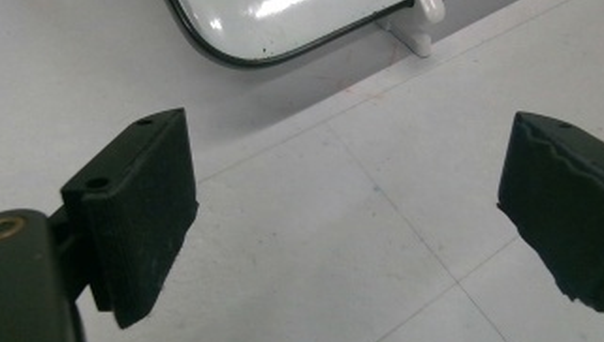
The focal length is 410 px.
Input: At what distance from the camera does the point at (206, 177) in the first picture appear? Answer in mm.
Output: 175
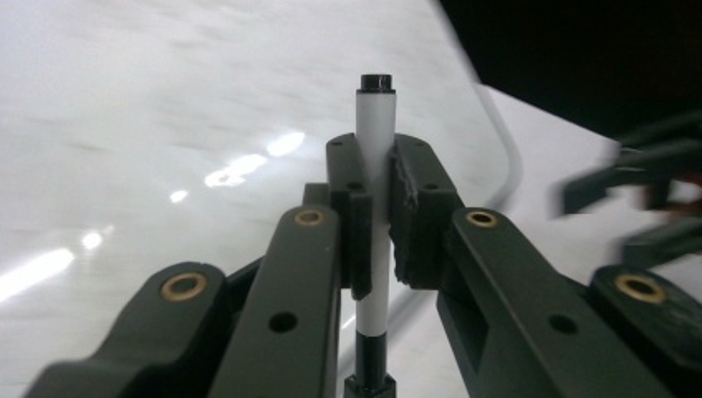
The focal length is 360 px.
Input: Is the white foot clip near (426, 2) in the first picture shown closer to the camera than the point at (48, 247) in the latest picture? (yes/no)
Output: No
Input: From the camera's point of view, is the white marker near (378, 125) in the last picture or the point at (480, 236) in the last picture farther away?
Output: white marker near (378, 125) in the last picture
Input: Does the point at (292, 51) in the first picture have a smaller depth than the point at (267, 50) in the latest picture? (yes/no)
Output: Yes
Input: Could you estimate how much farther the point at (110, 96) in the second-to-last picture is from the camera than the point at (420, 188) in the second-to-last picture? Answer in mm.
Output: 27
